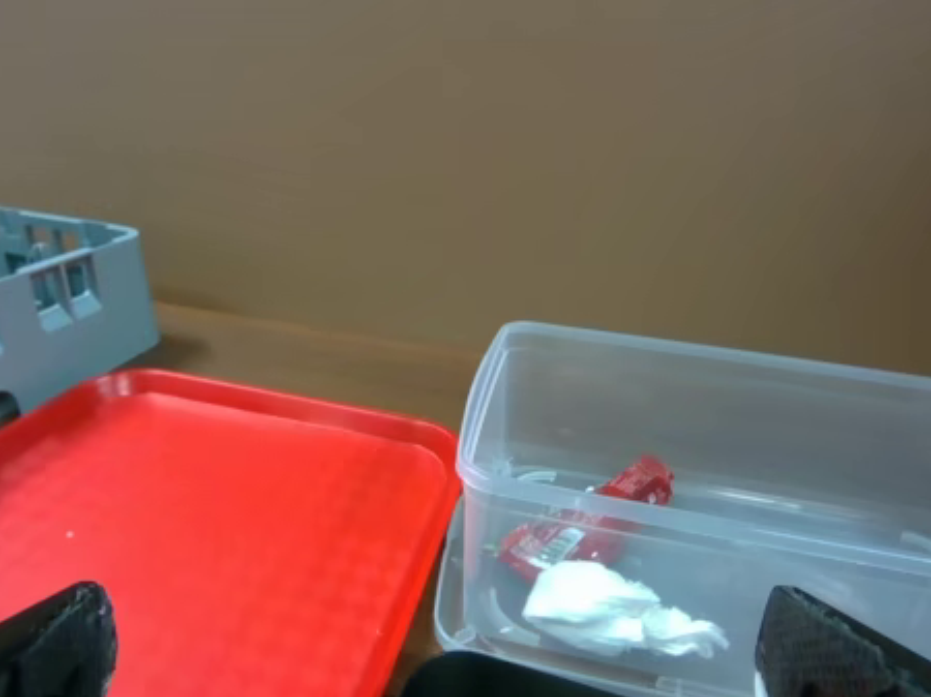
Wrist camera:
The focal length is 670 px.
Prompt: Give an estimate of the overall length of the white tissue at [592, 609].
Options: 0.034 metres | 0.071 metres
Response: 0.071 metres

